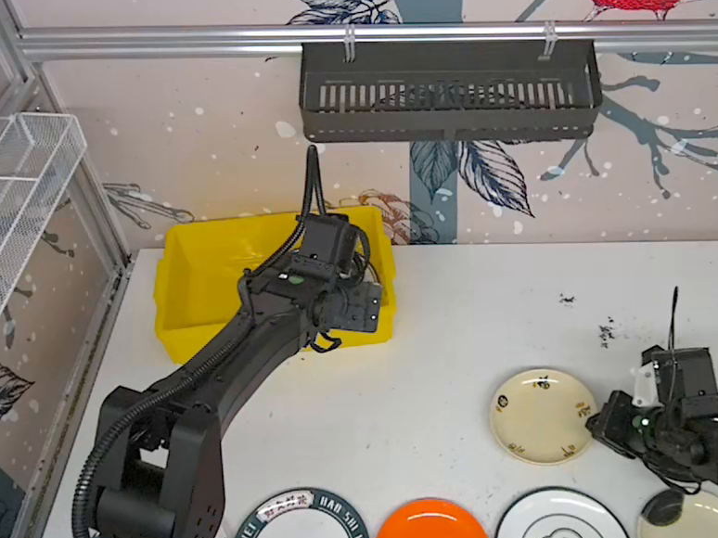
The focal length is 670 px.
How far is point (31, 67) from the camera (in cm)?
98.1
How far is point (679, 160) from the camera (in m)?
1.160
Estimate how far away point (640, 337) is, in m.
1.127
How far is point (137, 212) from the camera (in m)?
1.235
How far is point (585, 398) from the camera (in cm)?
97.4
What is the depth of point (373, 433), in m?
1.003
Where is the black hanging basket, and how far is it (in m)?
(346, 97), 0.968 m
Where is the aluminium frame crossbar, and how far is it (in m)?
(44, 44), 0.959 m
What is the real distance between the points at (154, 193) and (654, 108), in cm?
86.3
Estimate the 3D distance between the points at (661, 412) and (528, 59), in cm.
52.5
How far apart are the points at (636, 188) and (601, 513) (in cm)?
59.5
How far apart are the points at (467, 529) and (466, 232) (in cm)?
57.6
